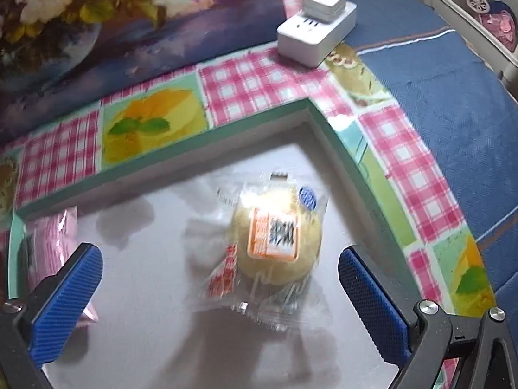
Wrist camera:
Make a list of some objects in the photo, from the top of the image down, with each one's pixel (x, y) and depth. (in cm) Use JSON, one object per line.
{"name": "white plug adapter", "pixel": [303, 39], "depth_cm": 25.1}
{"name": "packaged round bread", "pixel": [274, 236], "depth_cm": 14.3}
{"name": "pink plastic package", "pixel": [53, 239], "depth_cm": 18.9}

